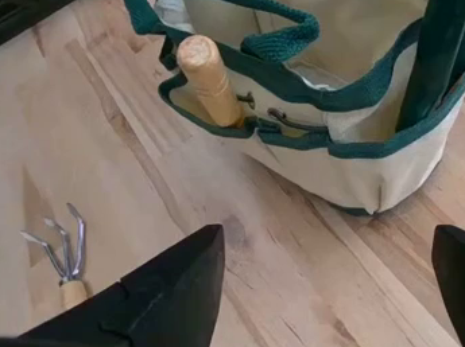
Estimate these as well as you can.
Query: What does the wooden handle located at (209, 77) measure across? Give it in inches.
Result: The wooden handle located at (209, 77) measures 0.8 in across.
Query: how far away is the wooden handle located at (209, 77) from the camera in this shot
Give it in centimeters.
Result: The estimated depth of the wooden handle located at (209, 77) from the camera is 20.0 cm.
